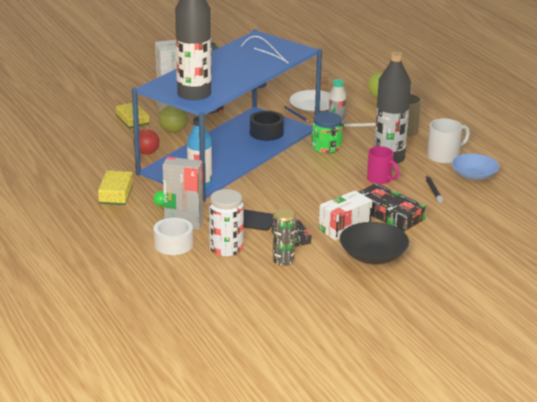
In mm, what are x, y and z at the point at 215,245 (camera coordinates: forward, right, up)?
(2956, -128, -108)

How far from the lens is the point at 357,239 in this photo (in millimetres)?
3015

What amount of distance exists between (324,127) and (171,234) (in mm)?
598

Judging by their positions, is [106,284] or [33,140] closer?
[106,284]

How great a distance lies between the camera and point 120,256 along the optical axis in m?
2.962

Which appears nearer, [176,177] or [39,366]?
[39,366]

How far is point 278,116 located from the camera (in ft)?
11.502

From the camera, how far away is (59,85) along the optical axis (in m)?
3.793

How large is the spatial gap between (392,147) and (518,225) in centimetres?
43.6

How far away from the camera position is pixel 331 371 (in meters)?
2.590

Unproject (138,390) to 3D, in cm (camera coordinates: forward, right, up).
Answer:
(252.6, -26.6, -39.1)

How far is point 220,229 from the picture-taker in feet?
9.595

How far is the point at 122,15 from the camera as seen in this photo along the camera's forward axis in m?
4.300

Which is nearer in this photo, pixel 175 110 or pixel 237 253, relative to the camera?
pixel 237 253

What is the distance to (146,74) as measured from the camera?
3877mm

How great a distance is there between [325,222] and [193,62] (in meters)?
0.519

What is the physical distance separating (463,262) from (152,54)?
1493 mm
